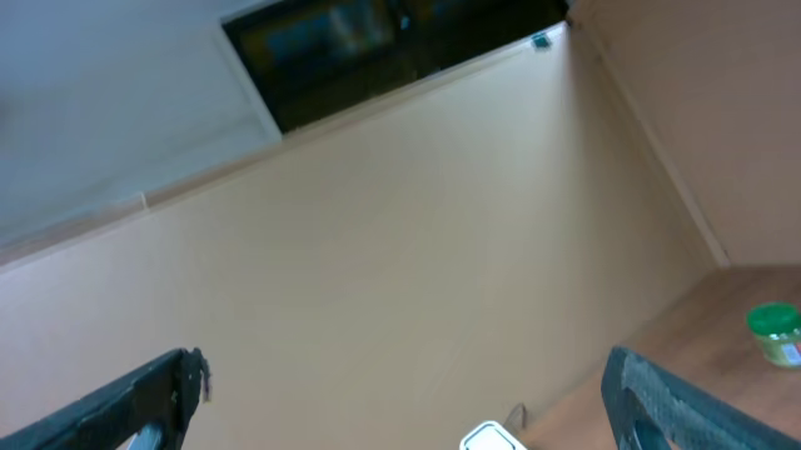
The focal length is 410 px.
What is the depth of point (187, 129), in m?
2.155
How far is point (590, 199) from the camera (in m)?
0.991
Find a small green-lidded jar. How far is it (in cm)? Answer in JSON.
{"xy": [775, 336], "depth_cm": 63.6}
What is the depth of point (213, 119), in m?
2.202
